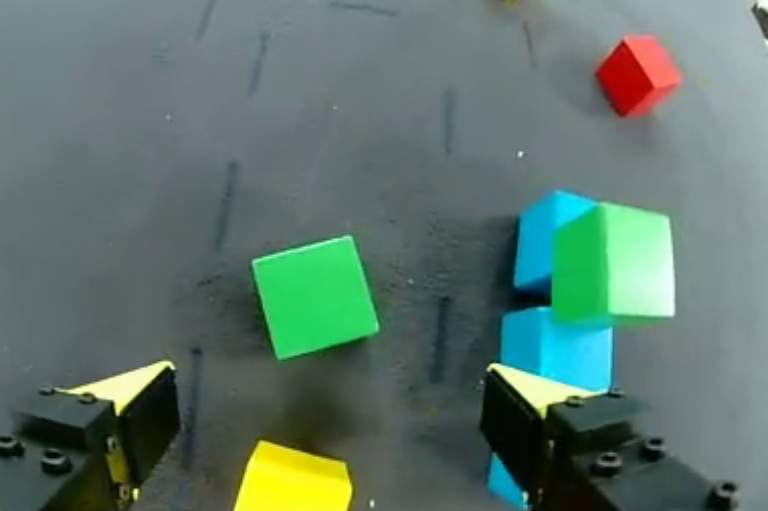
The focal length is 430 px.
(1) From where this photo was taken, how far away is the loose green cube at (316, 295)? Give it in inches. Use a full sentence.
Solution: The loose green cube at (316, 295) appears at a camera distance of 5 inches.
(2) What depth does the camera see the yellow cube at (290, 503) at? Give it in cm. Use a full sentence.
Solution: Along the camera's viewing axis, the yellow cube at (290, 503) is 10 centimeters out.
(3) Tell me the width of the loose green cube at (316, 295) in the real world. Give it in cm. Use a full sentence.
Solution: The width of the loose green cube at (316, 295) is 3 centimeters.
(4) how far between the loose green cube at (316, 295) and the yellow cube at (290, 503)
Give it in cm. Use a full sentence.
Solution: The estimated distance from the yellow cube at (290, 503) to the loose green cube at (316, 295) is 6 centimeters.
